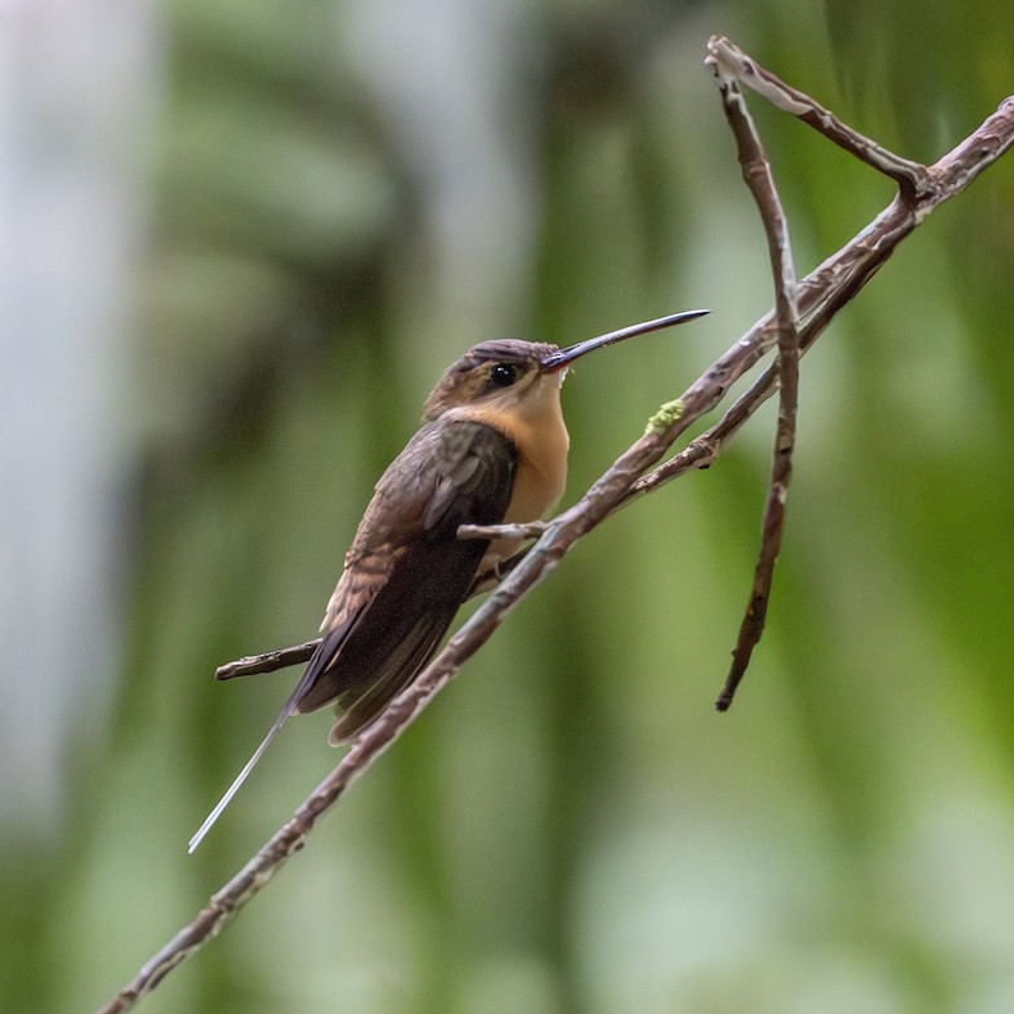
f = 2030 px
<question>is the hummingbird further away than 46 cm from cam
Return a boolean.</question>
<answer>False</answer>
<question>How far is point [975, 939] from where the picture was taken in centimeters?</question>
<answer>43.2 cm</answer>
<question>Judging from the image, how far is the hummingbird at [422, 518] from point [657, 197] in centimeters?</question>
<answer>13.3 cm</answer>
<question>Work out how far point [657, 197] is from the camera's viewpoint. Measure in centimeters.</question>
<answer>45.0 cm</answer>
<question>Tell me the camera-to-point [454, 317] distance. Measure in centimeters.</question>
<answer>43.1 cm</answer>
